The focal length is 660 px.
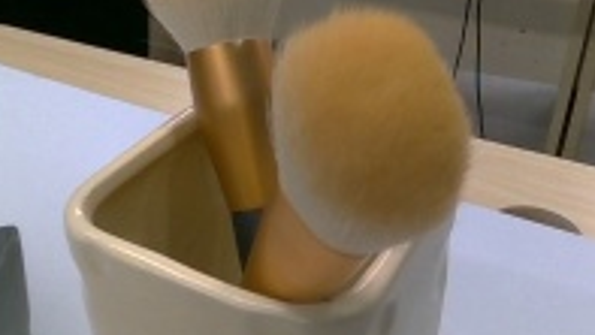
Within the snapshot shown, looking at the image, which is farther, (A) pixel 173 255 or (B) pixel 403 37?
(A) pixel 173 255

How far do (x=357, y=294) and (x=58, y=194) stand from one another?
0.261 m

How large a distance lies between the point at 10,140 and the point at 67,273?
14.2 cm

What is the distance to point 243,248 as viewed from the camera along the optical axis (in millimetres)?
182

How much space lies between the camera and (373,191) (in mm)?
92

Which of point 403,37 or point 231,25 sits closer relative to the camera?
point 403,37

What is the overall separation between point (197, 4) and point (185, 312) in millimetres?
80

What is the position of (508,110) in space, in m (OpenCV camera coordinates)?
(0.469, -0.126, 1.483)

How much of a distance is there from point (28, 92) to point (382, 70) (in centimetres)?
41.7

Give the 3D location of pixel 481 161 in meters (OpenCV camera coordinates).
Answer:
(0.114, -0.003, 0.411)

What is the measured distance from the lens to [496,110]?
1496 mm

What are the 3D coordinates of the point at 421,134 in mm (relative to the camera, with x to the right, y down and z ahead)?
(17, -4, 91)

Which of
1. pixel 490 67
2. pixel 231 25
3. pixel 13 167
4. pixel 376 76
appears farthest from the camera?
pixel 490 67

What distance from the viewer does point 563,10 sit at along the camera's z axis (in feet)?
4.325

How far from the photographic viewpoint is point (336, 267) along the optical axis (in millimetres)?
122

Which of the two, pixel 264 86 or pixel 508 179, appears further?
pixel 508 179

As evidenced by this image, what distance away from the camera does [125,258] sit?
0.464 ft

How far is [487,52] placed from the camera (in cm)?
142.7

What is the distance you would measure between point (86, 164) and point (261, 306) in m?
0.274

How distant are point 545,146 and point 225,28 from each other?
1.433m

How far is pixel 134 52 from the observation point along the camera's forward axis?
1.427 m

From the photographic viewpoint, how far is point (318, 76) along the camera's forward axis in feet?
0.303

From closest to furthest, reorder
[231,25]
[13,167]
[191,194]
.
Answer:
[231,25] < [191,194] < [13,167]
